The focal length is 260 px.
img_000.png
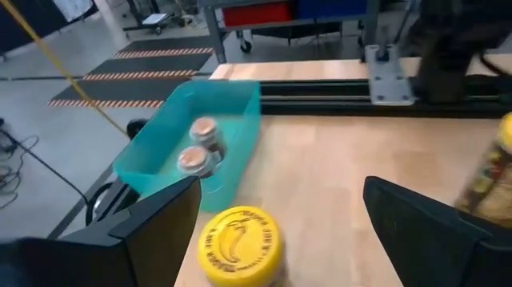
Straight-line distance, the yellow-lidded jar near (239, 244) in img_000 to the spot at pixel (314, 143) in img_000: 0.23 meters.
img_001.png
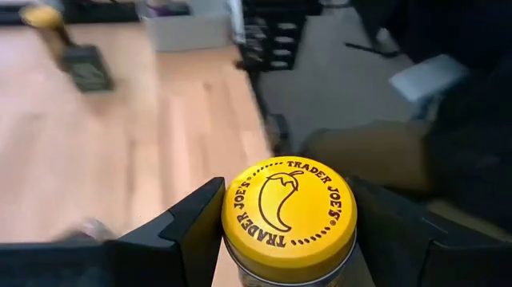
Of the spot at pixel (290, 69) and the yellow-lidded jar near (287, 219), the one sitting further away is the spot at pixel (290, 69).
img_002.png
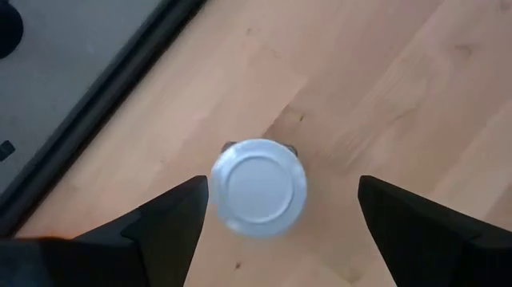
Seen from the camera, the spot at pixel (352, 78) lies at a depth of 0.22 meters.
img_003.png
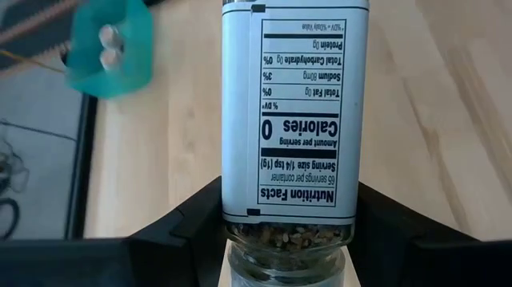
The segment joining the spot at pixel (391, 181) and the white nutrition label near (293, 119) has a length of 0.25 meters.
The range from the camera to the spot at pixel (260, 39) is 0.07 meters.
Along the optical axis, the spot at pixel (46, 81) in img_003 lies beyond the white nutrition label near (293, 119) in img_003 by 2.00 meters.
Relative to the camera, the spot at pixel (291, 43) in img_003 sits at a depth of 0.07 meters.
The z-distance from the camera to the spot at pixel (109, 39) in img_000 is 3.85 meters.
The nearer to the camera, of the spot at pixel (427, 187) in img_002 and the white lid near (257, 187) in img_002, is the white lid near (257, 187) in img_002.
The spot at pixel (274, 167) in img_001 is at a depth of 0.10 meters.
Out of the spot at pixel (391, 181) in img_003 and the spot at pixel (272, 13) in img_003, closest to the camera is the spot at pixel (272, 13) in img_003.
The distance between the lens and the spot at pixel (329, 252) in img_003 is 0.08 meters.
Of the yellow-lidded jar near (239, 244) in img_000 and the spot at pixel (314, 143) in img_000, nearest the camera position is the yellow-lidded jar near (239, 244) in img_000.
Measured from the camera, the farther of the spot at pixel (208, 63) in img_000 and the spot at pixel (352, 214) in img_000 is the spot at pixel (208, 63) in img_000.
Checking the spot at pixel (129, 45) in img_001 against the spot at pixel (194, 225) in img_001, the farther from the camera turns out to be the spot at pixel (129, 45) in img_001.
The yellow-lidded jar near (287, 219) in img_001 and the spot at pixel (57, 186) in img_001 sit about 0.42 meters from each other.
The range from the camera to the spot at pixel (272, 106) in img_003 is 0.07 meters.
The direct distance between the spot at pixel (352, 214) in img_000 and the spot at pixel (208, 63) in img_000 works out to 2.61 meters.
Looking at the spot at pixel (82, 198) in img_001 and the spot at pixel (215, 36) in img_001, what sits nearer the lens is the spot at pixel (82, 198) in img_001.
